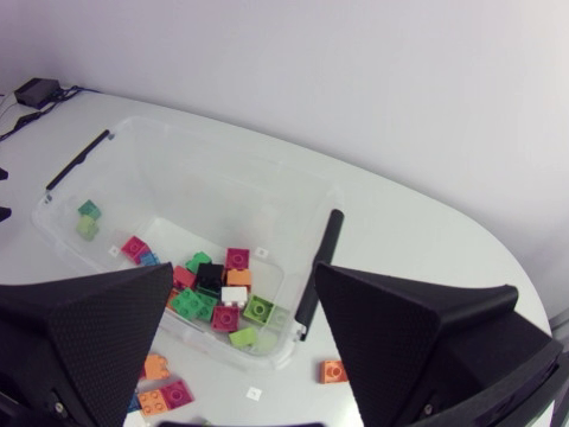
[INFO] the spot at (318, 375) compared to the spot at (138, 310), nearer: The spot at (138, 310).
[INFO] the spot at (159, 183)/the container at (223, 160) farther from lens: The spot at (159, 183).
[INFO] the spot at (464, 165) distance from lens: 463 millimeters.
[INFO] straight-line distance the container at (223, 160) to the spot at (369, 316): 247 millimeters.
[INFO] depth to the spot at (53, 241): 178 millimeters.
